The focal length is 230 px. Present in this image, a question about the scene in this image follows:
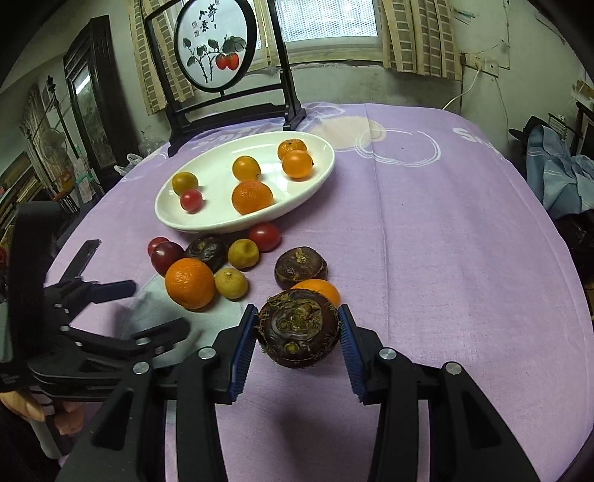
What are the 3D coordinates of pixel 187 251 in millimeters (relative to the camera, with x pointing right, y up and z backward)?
(-111, 2, -211)

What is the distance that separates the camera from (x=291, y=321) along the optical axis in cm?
10.7

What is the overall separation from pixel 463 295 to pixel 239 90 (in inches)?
49.92

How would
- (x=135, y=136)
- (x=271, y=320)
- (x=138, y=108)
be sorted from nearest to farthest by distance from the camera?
(x=271, y=320)
(x=138, y=108)
(x=135, y=136)

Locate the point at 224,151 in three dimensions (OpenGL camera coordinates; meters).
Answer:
(-0.134, 0.182, -0.369)

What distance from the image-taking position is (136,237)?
282 mm

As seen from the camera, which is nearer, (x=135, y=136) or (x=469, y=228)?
(x=469, y=228)

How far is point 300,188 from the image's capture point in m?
0.273

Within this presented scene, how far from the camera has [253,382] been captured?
14.0 centimetres

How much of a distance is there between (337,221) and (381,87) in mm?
983

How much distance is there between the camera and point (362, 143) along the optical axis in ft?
1.104

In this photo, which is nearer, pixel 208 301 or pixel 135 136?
pixel 208 301

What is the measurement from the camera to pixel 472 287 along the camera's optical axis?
0.150 m

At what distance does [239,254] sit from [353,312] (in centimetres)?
10.9

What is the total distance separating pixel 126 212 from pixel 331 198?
377 millimetres

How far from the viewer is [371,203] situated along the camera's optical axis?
242 millimetres

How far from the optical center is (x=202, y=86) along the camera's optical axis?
17.40 inches
